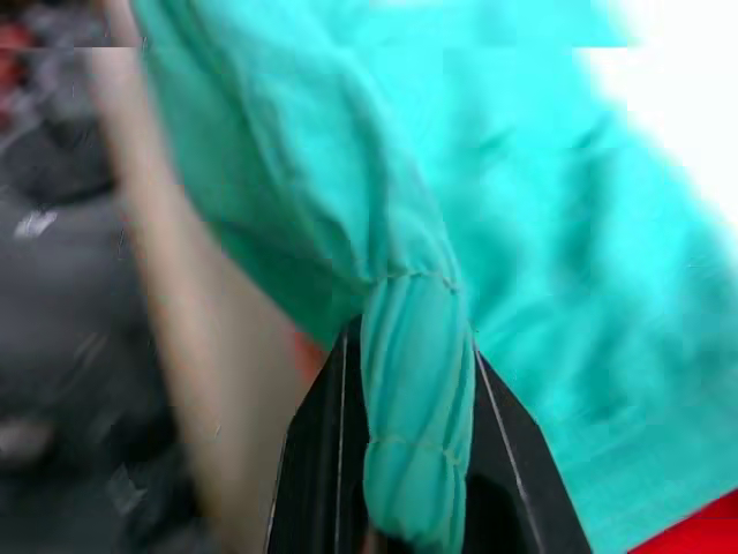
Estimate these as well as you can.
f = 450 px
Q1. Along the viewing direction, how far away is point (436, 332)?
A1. 6.8cm

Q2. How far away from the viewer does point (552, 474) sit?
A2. 6.2cm

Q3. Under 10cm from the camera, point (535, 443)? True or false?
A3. True

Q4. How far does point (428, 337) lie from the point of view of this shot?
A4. 6.7cm

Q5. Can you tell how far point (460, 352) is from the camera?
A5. 6.7cm

